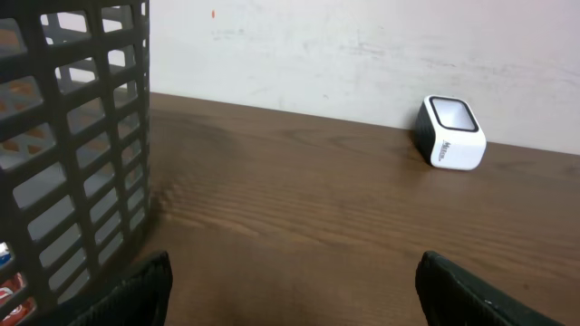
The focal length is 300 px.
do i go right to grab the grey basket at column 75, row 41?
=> nope
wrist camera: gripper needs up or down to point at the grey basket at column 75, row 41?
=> up
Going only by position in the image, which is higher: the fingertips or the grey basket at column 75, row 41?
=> the grey basket at column 75, row 41
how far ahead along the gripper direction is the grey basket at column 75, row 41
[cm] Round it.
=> 8 cm
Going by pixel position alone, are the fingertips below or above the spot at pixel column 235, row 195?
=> below
